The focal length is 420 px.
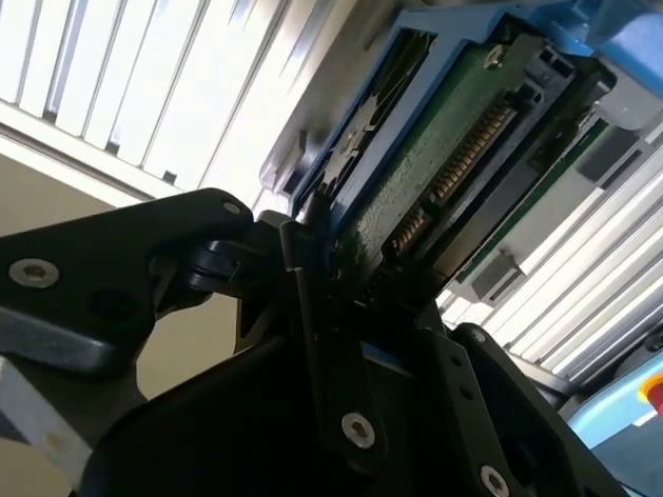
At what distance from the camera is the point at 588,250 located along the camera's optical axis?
0.327 meters

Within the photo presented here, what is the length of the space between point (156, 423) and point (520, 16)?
106mm

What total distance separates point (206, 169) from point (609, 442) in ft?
1.456

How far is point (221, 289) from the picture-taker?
0.351 feet

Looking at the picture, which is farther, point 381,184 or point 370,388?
point 381,184

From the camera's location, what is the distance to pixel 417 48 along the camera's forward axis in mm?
146

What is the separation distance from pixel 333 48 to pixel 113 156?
0.553ft

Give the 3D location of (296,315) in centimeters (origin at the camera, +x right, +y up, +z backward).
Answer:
(-0.7, -1.4, -8.8)

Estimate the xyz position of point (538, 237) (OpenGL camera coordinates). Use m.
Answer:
(0.155, 0.008, -0.314)

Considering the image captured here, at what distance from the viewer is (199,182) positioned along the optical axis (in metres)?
0.299

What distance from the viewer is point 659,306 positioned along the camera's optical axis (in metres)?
0.358

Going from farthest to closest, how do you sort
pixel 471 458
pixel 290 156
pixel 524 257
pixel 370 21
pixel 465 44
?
pixel 524 257 > pixel 290 156 > pixel 370 21 > pixel 465 44 > pixel 471 458

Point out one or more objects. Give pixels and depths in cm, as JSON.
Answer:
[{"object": "disk", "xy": [433, 154], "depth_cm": 10.2}]

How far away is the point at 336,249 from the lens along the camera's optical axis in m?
0.129

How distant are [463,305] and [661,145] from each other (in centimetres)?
18.0

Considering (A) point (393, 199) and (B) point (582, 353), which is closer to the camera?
(A) point (393, 199)

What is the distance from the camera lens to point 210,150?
0.287m

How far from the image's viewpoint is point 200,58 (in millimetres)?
256
